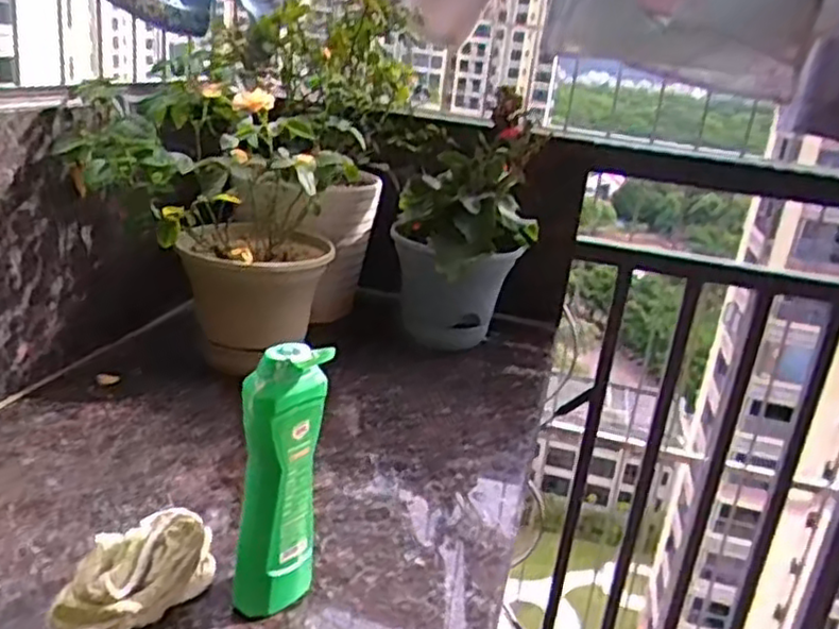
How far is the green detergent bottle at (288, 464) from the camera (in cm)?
54.7
